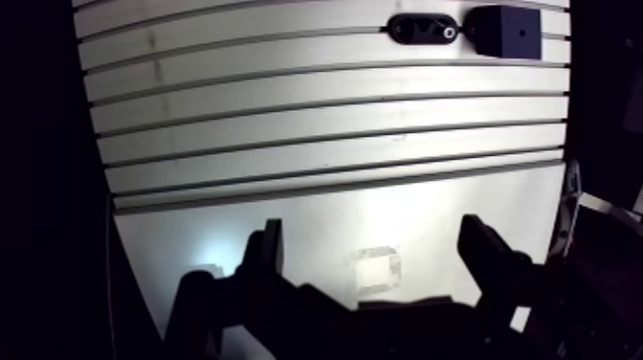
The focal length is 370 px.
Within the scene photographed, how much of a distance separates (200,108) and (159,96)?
6.4 cm

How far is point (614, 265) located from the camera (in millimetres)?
1680

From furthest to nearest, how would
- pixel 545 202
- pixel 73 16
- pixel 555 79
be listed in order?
1. pixel 545 202
2. pixel 555 79
3. pixel 73 16

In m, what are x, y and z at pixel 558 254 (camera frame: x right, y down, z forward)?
(0.522, 0.147, 0.625)

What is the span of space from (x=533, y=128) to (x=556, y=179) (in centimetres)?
11.9

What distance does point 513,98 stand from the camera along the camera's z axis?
20.39 inches

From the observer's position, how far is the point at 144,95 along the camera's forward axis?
483 millimetres

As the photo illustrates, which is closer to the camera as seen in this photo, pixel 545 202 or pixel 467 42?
pixel 467 42

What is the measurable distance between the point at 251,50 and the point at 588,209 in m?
2.280

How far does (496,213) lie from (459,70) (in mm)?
263

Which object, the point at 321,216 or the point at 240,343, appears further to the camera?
the point at 240,343

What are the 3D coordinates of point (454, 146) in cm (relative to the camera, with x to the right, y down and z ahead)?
(23.1, -5.8, 54.3)

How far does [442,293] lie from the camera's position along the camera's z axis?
25.39 inches

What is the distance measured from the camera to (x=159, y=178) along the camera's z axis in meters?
0.527

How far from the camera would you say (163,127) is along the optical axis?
1.641 ft

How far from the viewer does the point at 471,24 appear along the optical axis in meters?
0.465

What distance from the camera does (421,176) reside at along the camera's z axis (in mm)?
556

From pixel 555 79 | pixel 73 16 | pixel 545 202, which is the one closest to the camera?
pixel 73 16

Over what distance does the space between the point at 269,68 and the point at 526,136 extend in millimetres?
439

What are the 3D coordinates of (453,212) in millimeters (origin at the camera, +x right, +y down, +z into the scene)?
(243, 47, 579)

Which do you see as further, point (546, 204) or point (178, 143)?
point (546, 204)

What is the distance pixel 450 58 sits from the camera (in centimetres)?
49.1

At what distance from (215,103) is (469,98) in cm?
37.7
